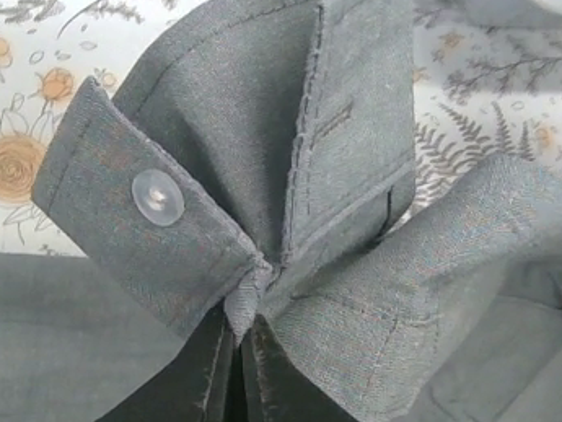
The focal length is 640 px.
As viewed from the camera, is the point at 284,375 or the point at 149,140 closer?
the point at 284,375

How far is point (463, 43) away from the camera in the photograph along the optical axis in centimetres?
46.2

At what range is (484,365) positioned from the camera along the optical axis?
0.410 metres

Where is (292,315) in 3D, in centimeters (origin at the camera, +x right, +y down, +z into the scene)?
(0.3, 2.4, 14.7)

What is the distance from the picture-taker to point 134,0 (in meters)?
0.392

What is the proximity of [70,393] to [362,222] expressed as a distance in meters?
0.255

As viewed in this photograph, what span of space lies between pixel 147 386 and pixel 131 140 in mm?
54

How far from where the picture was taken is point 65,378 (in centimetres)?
34.3

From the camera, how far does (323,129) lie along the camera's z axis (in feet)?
0.422

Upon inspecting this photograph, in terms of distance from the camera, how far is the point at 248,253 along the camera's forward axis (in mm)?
127

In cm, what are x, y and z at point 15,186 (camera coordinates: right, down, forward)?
(-15.0, -1.4, 35.2)

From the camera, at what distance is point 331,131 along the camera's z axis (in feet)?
0.428

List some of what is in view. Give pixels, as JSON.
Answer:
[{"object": "clear button", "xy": [157, 193]}]

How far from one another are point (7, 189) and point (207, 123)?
25.8 cm

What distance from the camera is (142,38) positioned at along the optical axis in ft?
1.278

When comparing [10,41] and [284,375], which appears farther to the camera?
[10,41]

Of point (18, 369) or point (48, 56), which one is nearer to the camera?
point (18, 369)
